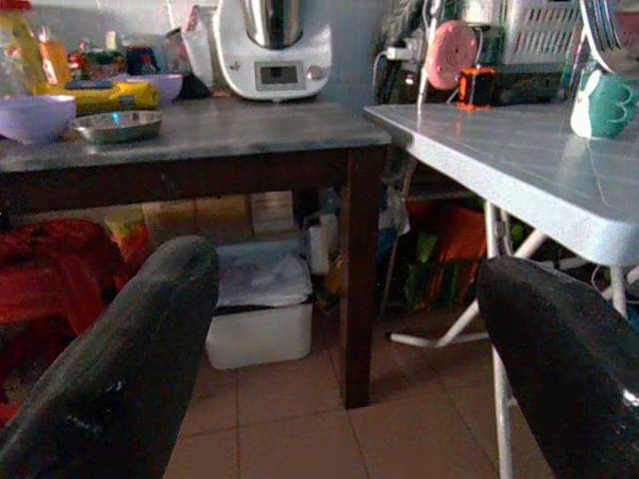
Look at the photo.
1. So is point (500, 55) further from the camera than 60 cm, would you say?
yes
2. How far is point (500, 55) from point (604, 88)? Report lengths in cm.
about 48.9 cm
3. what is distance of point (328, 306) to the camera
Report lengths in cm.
about 130.8 cm
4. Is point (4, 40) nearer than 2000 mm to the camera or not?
yes
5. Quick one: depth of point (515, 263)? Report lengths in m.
about 0.092 m
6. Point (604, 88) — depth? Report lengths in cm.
about 59.4 cm
